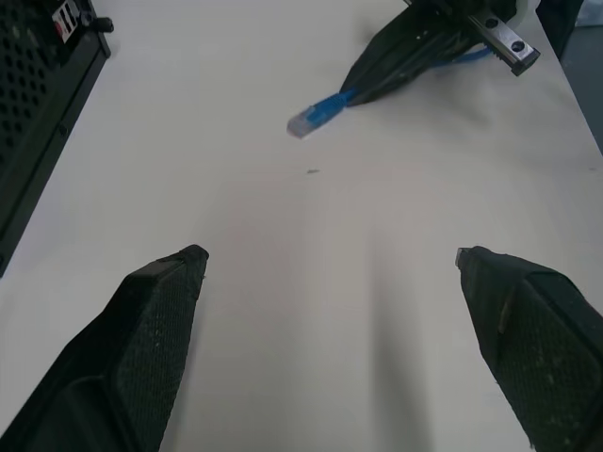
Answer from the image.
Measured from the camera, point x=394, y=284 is one hundred sixty-two millimetres away.
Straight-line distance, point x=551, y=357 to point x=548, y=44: three hundred twelve millimetres.
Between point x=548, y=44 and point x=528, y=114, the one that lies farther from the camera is point x=548, y=44.
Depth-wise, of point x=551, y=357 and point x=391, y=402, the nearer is point x=551, y=357.
